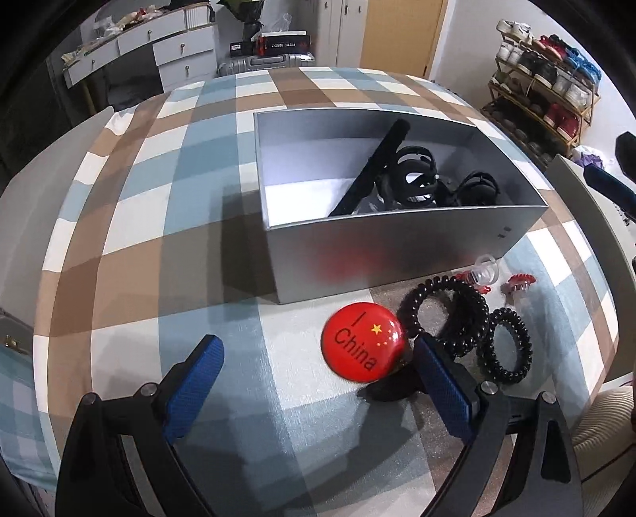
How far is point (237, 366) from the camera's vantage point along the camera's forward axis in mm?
114

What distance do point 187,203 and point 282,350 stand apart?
0.133 m

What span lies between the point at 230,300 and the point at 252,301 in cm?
1.3

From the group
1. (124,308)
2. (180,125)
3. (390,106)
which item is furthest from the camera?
(390,106)

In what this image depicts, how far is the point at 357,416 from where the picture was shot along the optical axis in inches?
4.14

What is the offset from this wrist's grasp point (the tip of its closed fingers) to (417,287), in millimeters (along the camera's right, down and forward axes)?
(60, -25, 11)

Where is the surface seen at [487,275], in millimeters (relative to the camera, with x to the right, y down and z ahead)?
(110, 2, 133)

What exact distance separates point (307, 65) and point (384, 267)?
122.3 cm

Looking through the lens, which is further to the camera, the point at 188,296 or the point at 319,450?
the point at 188,296

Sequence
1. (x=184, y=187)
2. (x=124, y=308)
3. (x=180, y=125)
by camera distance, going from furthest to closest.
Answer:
1. (x=180, y=125)
2. (x=184, y=187)
3. (x=124, y=308)

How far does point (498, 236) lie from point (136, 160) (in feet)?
1.130

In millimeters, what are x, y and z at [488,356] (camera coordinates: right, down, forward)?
(103, 51, 116)

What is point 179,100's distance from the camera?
283 millimetres

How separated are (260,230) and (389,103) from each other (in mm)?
292

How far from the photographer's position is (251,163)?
0.191 meters

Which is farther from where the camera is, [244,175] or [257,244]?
[244,175]

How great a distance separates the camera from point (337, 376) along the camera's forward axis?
0.378ft

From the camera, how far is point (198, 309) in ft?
0.416

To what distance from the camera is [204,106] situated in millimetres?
260

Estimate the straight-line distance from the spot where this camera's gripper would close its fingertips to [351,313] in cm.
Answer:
2.2

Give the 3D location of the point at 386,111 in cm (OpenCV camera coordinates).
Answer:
(4.6, -10.7, 13.4)

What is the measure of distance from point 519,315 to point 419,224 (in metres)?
0.117

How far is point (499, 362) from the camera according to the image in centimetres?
11.2

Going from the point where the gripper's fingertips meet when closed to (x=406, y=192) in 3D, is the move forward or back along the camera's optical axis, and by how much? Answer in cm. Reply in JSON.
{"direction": "forward", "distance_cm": 2.0}

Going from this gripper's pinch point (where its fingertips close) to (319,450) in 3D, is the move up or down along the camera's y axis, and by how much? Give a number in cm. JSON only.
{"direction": "down", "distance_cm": 5.1}

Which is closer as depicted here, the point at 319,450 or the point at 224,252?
the point at 319,450

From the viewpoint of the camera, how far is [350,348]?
117mm
